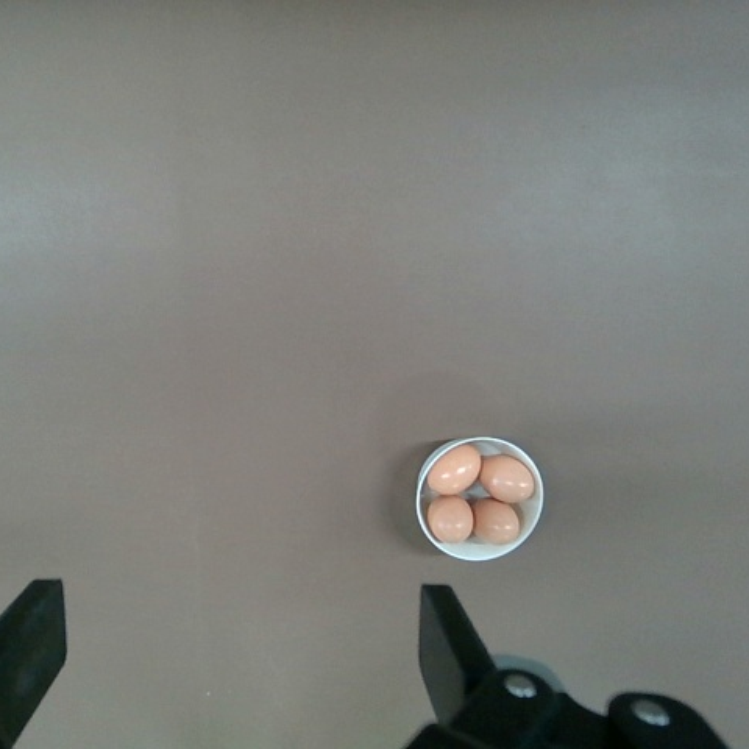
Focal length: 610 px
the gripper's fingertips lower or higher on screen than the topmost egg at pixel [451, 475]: lower
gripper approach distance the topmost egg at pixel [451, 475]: 390 millimeters
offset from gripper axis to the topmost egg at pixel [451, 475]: right by 167 millimeters and down by 78 millimeters
